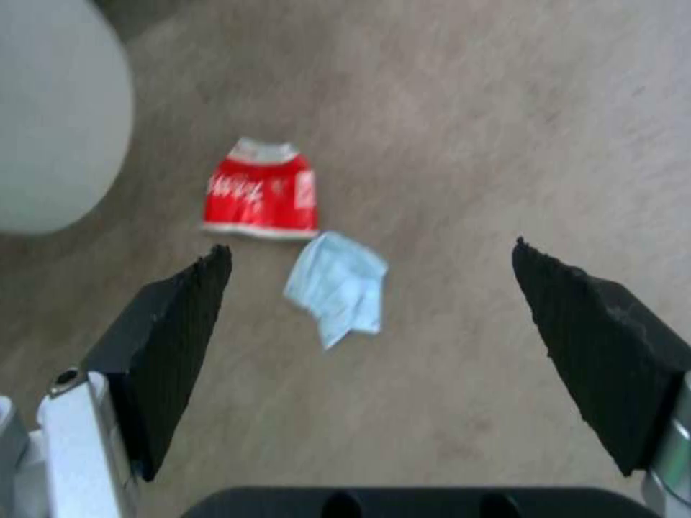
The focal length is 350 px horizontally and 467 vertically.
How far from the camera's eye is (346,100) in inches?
22.86

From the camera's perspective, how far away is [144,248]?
49.7 centimetres

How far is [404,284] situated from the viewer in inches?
18.86

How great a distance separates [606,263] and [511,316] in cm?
15.3

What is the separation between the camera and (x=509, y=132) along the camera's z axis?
55.7 centimetres

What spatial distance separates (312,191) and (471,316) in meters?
0.25

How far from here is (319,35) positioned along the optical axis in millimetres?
628

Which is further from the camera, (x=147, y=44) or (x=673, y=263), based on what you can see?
(x=147, y=44)

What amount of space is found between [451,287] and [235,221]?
0.31 meters

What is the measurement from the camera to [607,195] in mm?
518

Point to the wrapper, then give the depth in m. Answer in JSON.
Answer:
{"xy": [260, 191], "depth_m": 0.496}

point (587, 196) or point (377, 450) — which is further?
point (587, 196)

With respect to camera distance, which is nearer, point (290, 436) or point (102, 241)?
point (290, 436)

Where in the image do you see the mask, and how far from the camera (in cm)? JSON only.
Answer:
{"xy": [338, 283], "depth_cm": 45.2}

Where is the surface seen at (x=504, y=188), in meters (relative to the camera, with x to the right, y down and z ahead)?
(0.237, -0.082, 0.525)

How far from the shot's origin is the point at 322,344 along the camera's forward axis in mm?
452

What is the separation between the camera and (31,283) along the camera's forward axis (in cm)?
48.4

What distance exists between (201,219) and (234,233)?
0.05 m

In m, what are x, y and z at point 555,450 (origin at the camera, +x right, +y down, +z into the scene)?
(0.246, 0.168, 0.410)

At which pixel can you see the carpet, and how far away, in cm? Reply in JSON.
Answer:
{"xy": [468, 144], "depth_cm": 55.1}
